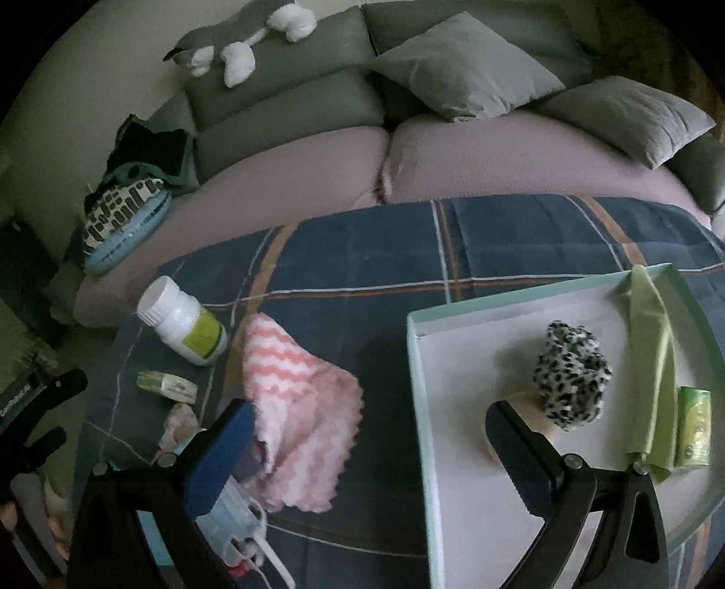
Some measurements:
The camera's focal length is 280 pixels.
<question>What is the direct line distance between the leopard-print scrunchie at (571,376) and the pink-and-white striped cloth at (295,407)?</question>
<answer>7.0 inches</answer>
<question>What is the direct line distance between the plaid blanket at (362,258) and the mint-rimmed tray at (418,407)?</question>
<answer>7.2 inches</answer>
<question>What is the direct line distance between point (444,248) and point (504,212)?</question>
<answer>4.0 inches</answer>
<question>What is the direct line distance between point (413,145) and point (380,495)?</question>
<answer>23.0 inches</answer>
<question>What is the direct line distance between point (392,399) and point (400,525)?</question>
<answer>3.6 inches</answer>
<question>For this image, determine the depth of the plaid blanket at (362,258).</question>
<answer>11.6 inches</answer>
<question>Please report the distance between the lens and the leopard-print scrunchie at (571,376).</question>
<answer>4.5 inches</answer>
